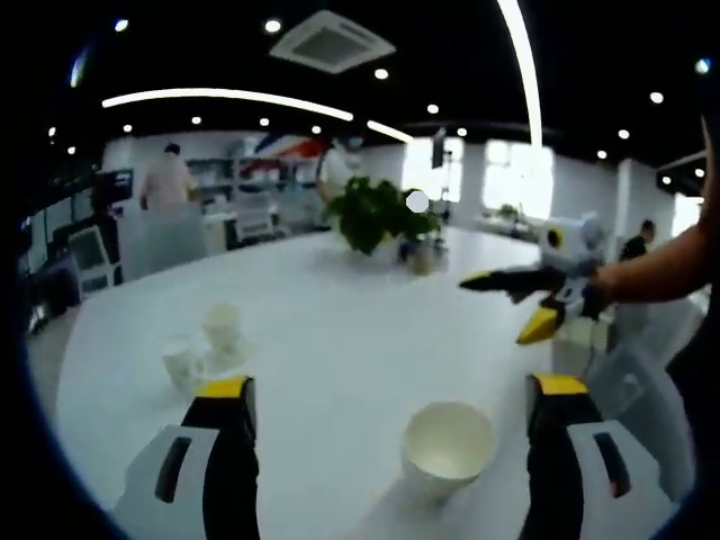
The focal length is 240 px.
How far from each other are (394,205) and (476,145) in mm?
5410

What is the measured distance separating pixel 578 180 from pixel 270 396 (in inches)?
228.93

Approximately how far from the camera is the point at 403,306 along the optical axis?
563 millimetres

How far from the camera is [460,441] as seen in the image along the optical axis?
13.8 centimetres

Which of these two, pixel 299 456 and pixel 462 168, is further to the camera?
pixel 462 168

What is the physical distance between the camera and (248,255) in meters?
0.878

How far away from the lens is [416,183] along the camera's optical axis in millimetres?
5853

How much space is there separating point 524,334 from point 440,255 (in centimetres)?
64.5

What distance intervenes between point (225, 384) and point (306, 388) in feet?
0.803

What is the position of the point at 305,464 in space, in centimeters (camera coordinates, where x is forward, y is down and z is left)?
(18.9, 20.0, 8.5)

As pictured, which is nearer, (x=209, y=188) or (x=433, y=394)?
(x=433, y=394)

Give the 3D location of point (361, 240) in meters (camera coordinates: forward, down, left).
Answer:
(0.739, -0.115, 0.070)

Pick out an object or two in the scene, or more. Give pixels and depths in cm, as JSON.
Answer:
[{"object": "potted plant", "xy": [377, 214], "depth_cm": 67.3}, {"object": "white table", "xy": [338, 326], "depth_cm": 46.2}, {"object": "white paper cup", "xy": [448, 448], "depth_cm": 13.4}]

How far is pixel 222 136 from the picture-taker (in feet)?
11.401

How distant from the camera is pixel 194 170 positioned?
319.8 cm

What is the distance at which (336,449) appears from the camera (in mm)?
214

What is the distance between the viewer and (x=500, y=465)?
0.611ft

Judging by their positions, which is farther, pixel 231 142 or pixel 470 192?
pixel 470 192
